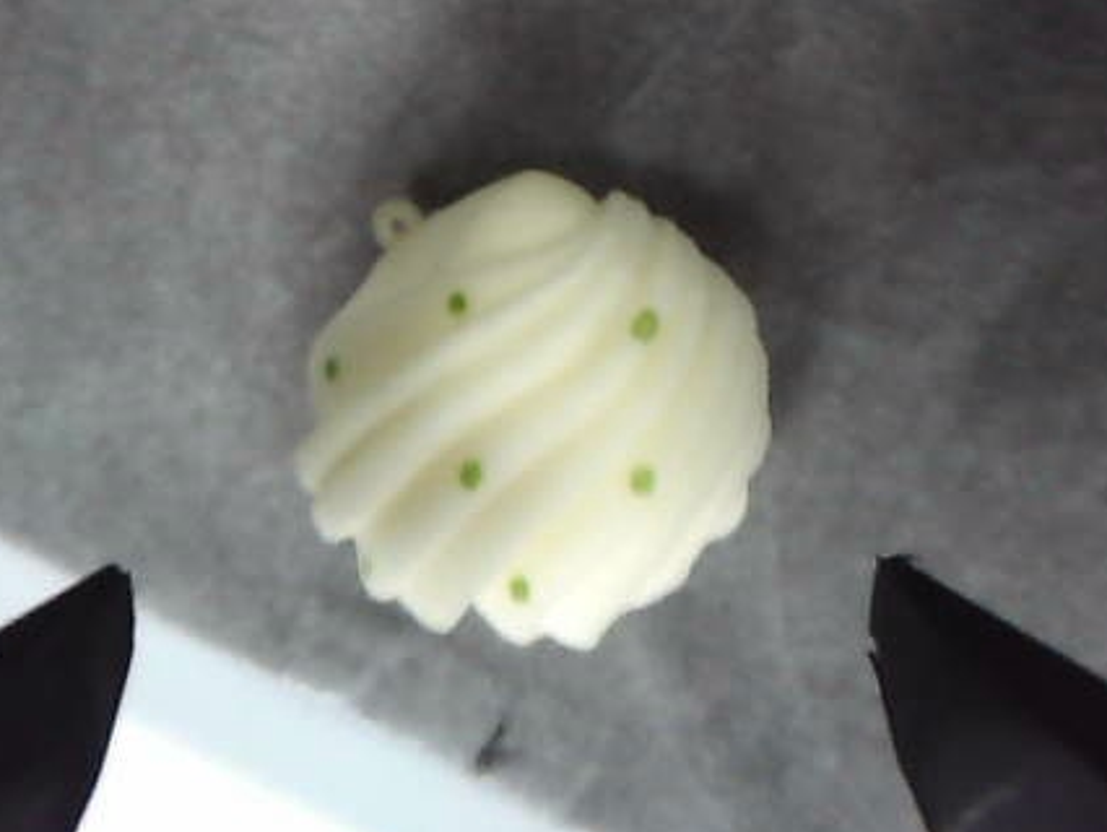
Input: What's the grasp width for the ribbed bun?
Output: Around 5.5 cm.
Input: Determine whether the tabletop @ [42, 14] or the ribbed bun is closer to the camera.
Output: The ribbed bun.
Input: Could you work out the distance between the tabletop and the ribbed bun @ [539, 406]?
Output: Around 8.2 cm.
